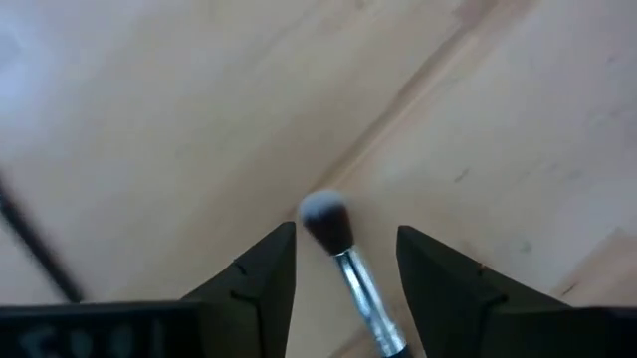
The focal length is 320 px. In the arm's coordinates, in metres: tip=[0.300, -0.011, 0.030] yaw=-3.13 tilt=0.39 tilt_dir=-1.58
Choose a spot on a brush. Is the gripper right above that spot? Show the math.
Brush: at (323, 215)
Where the gripper would land: (346, 231)
Gap right in the picture ≈ -0.009 m
Gap up in the picture ≈ 0.006 m
Picture right, in the arm's axes = (cos(yaw), sin(yaw)) = (cos(-3.13), sin(-3.13)) = (-1.000, -0.012)
Picture up, in the arm's axes = (-sin(yaw), cos(yaw)) = (0.012, -1.000)
Move = gap right × picture right + gap up × picture up = -0.009 × (-1.000, -0.012) + 0.006 × (0.012, -1.000) = (0.009, -0.006) m
New position = tip + move = (0.300, -0.011) + (0.009, -0.006) = (0.309, -0.017) m
Distance to move = √(0.009² + (-0.006)²) = 0.011 m
Lined up (within 0.02 m)? 0.011 < 0.02, so yes
